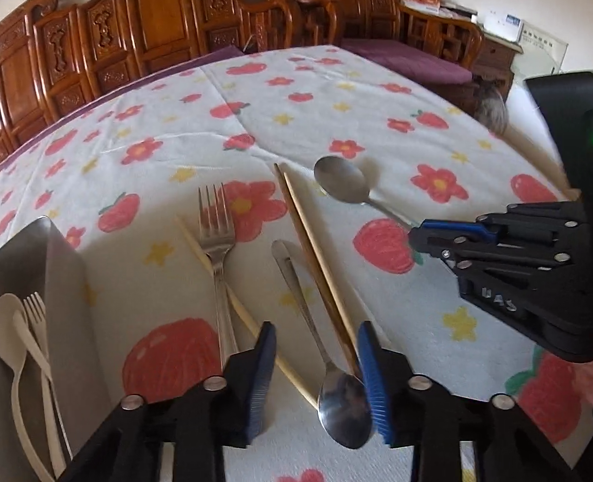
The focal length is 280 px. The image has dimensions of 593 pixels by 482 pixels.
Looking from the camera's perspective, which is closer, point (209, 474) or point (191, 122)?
point (209, 474)

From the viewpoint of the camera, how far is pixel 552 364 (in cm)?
12.6

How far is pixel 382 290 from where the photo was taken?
0.175 metres

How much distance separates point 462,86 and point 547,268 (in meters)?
1.120

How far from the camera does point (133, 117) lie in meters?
0.371

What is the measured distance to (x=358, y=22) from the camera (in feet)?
3.494

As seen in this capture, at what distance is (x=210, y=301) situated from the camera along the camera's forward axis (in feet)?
0.572

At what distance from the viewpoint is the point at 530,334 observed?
0.266 ft

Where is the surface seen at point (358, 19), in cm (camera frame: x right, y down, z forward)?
(27.5, -109.6, 105.4)

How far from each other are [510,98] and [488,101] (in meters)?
0.203

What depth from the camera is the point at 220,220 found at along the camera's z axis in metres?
0.217

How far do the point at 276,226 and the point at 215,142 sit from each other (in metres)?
0.146

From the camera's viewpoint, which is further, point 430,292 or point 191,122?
point 191,122

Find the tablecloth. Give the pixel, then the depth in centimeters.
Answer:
(364, 97), 36.1 centimeters

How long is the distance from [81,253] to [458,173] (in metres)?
0.372

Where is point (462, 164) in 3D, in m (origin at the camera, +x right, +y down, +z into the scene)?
(0.178, -0.087, 0.264)

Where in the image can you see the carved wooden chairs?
(143, 19)

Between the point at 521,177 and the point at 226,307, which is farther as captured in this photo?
the point at 521,177

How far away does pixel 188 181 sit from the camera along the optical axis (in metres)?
0.251
